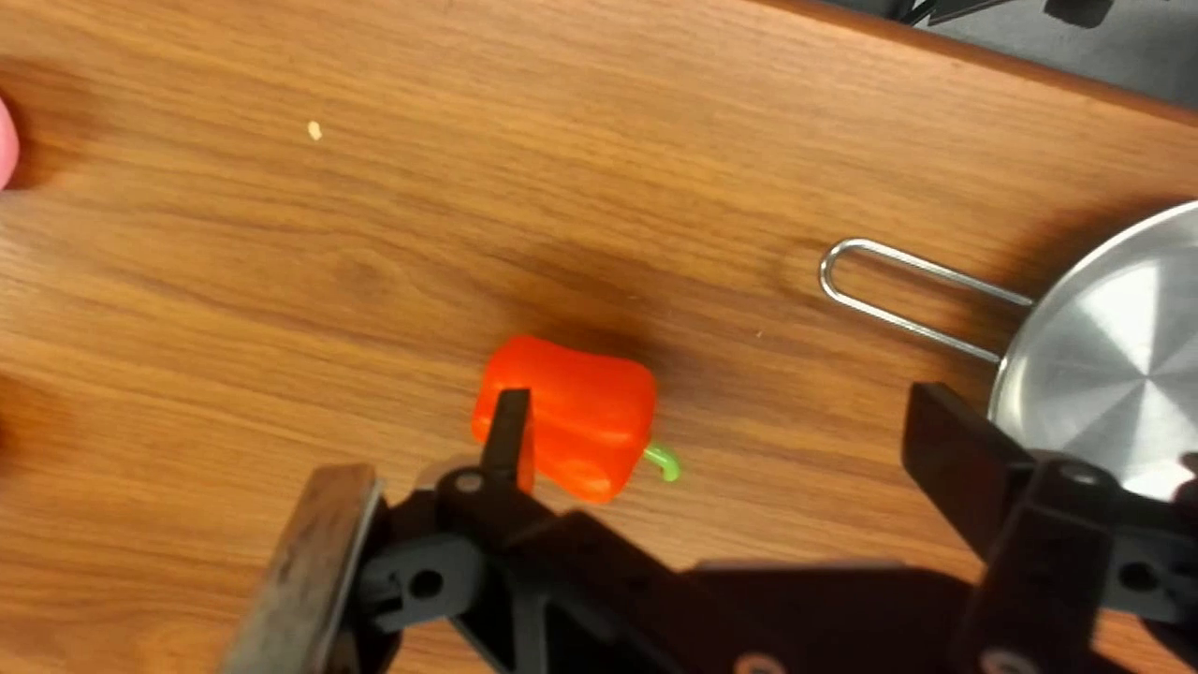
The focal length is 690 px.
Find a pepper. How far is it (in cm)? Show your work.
Location: (592, 389)
Edges: (565, 489), (598, 355)
Apparent size = sqrt((598 - 565)^2 + (489 - 355)^2) = 138 px
Physical size: about 4.4 cm
Distance from the camera = focal length * physical size / apparent size = 690 * 4.4 / 138 = 22.0 cm
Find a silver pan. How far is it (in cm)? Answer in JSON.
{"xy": [1096, 382], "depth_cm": 25.0}
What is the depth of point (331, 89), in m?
0.22
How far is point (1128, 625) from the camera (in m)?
0.29
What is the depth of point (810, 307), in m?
0.24
